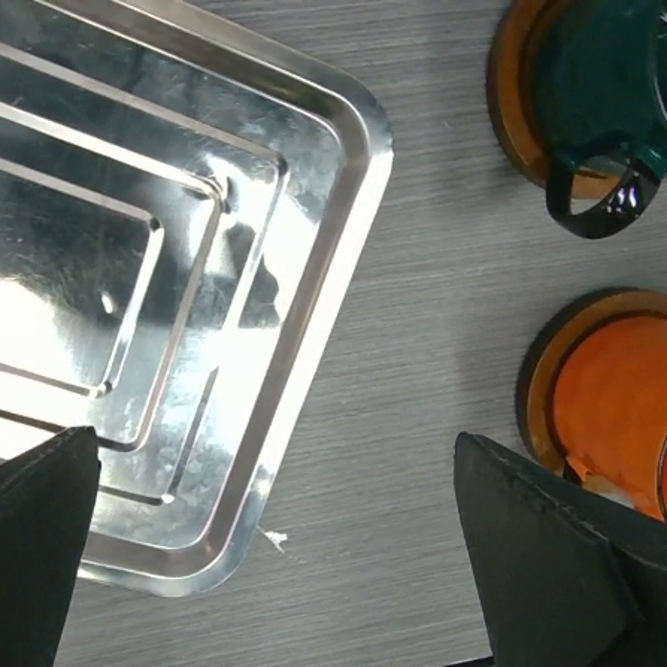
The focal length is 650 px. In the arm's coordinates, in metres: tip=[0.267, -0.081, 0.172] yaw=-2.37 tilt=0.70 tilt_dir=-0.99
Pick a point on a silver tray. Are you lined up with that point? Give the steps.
Silver tray: pixel (14, 205)
Where the gripper would land, going straight down: (223, 336)
Gap right in the picture ~ -0.089 m
Gap up in the picture ~ 0.059 m
Picture right, in the arm's axes = (cos(yaw), sin(yaw)) = (cos(-2.37), sin(-2.37)) = (-0.717, -0.697)
Picture up, in the arm's axes = (-sin(yaw), cos(yaw)) = (0.697, -0.717)
Move = gap right * picture right + gap up * picture up = -0.089 * (-0.717, -0.697) + 0.059 * (0.697, -0.717) = (0.105, 0.020) m
New position = tip + move = (0.267, -0.081) + (0.105, 0.020) = (0.372, -0.061) m
Distance to move = sqrt(0.105**2 + 0.020**2) = 0.107 m
Lined up (within 0.02 m)? 0.107 >= 0.02, so no
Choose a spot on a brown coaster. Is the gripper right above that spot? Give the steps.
Brown coaster: pixel (612, 305)
Where the gripper would land, going straight down: (223, 336)
Gap right in the picture ~ 0.191 m
Gap up in the picture ~ 0.014 m
Picture right, in the arm's axes = (cos(yaw), sin(yaw)) = (cos(-2.37), sin(-2.37)) = (-0.717, -0.697)
Picture up, in the arm's axes = (-sin(yaw), cos(yaw)) = (0.697, -0.717)
Move = gap right * picture right + gap up * picture up = 0.191 * (-0.717, -0.697) + 0.014 * (0.697, -0.717) = (-0.127, -0.143) m
New position = tip + move = (0.267, -0.081) + (-0.127, -0.143) = (0.140, -0.224) m
Distance to move = sqrt((-0.127)**2 + (-0.143)**2) = 0.191 m
Lined up (within 0.02 m)? 0.191 >= 0.02, so no
